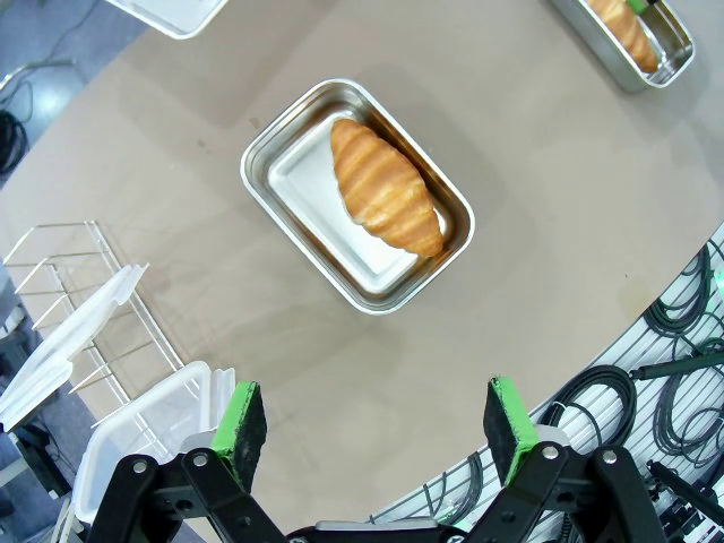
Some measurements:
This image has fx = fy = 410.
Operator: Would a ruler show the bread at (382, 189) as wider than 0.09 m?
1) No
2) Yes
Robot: 1) No
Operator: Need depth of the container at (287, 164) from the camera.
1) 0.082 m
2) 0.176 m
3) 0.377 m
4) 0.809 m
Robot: 3) 0.377 m
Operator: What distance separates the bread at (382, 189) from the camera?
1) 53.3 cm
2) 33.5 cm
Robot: 2) 33.5 cm
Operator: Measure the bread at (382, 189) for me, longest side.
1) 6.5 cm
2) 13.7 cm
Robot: 2) 13.7 cm
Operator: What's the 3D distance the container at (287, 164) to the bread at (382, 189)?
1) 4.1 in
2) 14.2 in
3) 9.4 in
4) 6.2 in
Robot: 1) 4.1 in
